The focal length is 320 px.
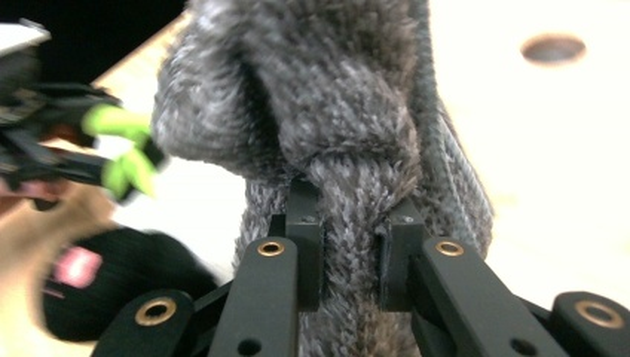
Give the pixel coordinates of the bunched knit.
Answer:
[349, 238]

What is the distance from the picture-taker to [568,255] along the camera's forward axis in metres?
0.196

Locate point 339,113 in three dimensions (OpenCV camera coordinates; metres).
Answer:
(0.006, -0.015, 0.078)

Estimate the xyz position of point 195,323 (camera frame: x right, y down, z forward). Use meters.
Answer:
(-0.022, 0.027, 0.059)

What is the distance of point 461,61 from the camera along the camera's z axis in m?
0.321

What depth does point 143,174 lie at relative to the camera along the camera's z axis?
0.230 metres

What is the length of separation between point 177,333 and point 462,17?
0.418 metres

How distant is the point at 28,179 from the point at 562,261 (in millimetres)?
355

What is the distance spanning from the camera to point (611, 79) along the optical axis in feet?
0.854

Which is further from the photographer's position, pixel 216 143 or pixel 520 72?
pixel 520 72

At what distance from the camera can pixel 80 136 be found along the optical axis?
28.7 cm

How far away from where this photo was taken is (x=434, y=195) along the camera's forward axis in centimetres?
10.1

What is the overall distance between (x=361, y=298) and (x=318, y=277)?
13 mm

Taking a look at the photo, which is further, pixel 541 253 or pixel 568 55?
pixel 568 55

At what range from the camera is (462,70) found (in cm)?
31.2

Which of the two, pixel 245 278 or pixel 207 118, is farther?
pixel 207 118

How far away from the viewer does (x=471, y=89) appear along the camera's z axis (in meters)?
0.295

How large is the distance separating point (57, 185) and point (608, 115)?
1.416 ft
